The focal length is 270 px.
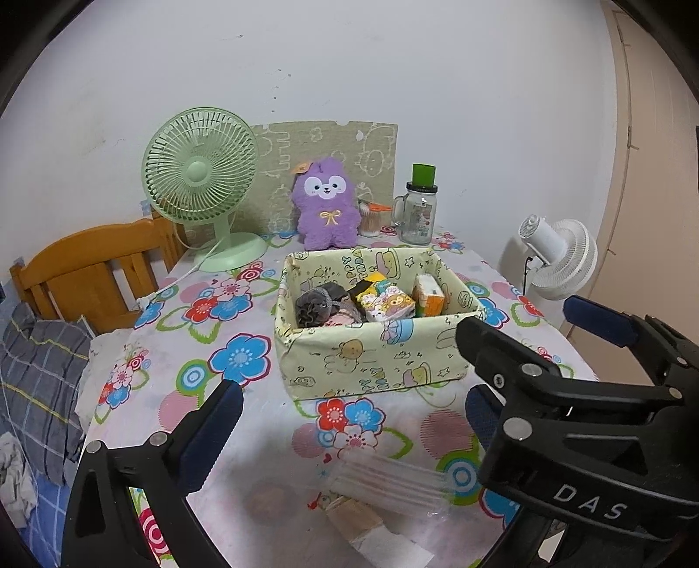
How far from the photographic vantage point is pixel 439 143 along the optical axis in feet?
1.953

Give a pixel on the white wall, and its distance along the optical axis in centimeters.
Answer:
(350, 79), 46.6 centimeters

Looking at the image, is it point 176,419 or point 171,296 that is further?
point 171,296

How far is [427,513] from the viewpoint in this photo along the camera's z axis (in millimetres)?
169

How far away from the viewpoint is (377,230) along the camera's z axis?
0.637m

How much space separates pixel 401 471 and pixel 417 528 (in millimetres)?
58

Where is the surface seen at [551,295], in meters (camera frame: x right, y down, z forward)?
(0.620, -0.031, 0.669)

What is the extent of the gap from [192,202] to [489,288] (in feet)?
1.817

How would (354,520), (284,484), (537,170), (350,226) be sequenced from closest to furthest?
(354,520), (284,484), (350,226), (537,170)

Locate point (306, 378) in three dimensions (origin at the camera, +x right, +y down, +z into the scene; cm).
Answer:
(-4.1, 6.6, 23.5)

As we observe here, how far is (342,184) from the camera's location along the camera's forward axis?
0.550 m

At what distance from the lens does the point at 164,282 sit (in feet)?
1.517

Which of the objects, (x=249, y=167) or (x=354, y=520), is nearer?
(x=354, y=520)

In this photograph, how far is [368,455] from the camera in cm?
21.8

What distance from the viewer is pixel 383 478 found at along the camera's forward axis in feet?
0.654

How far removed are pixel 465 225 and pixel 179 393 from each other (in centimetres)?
82.1

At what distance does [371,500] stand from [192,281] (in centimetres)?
48.3

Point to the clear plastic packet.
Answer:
(393,481)

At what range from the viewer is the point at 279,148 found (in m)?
0.541
